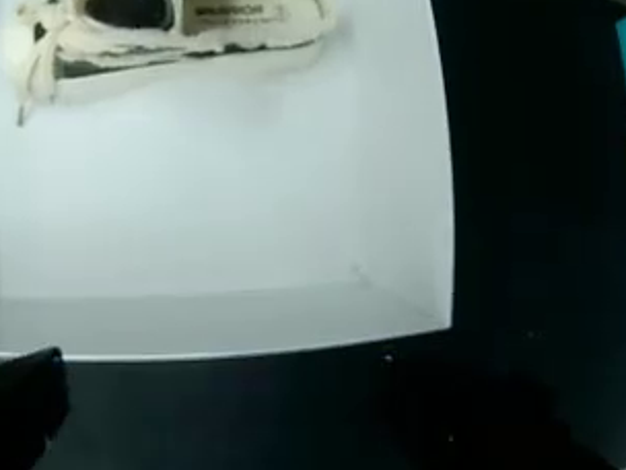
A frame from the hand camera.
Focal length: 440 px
The camera's distance to pixel (373, 260) is greater than its distance to pixel (186, 328) by 3.6 in.
As the crow flies, pixel (138, 250) to pixel (254, 337) is 5.7 in.
How much farther pixel (95, 66) is than pixel (254, 337) from the camera: 1.4 in.
